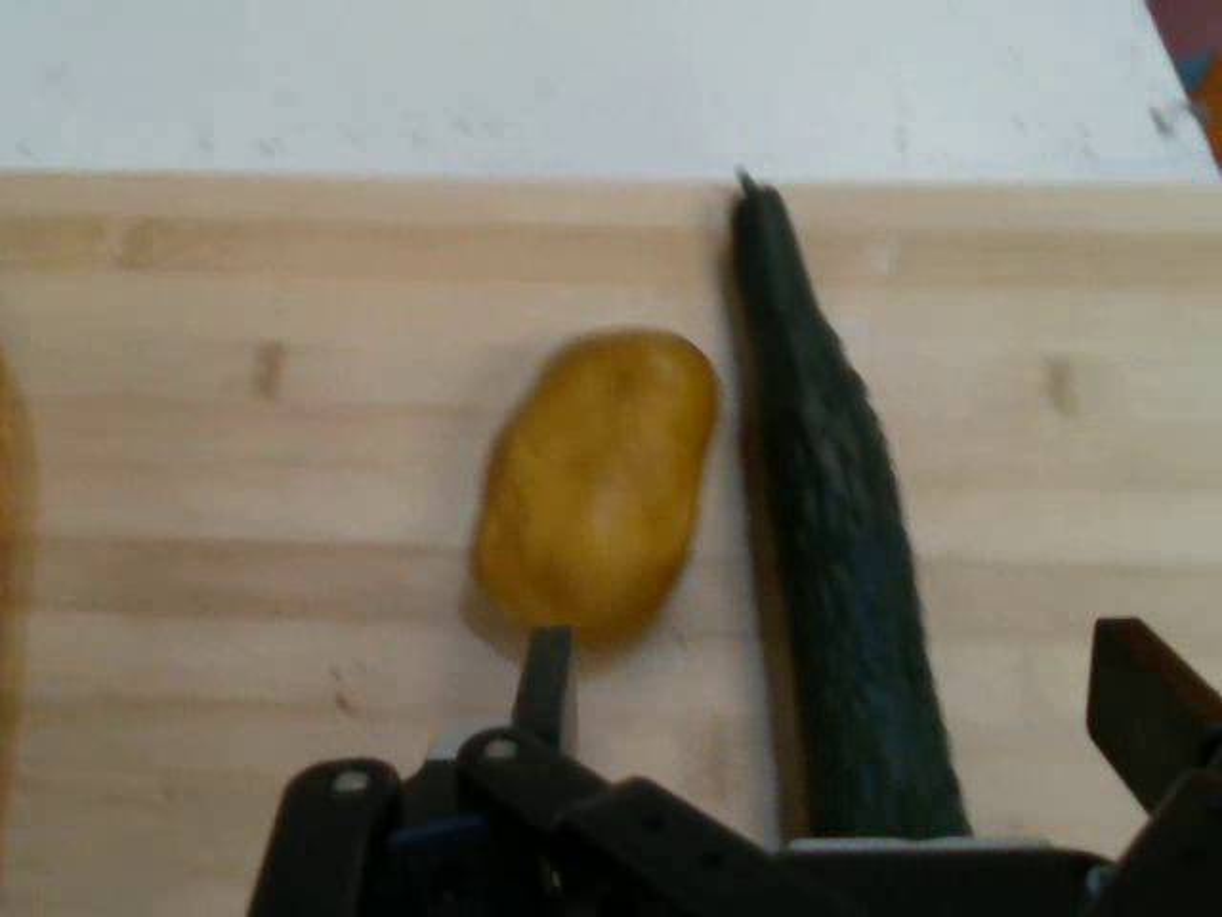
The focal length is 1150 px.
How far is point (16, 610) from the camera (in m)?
0.335
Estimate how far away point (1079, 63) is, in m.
0.436
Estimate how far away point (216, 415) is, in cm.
36.2
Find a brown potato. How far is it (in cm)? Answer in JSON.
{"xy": [594, 484], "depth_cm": 29.0}
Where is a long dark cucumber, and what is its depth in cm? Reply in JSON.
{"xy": [841, 575], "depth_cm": 29.5}
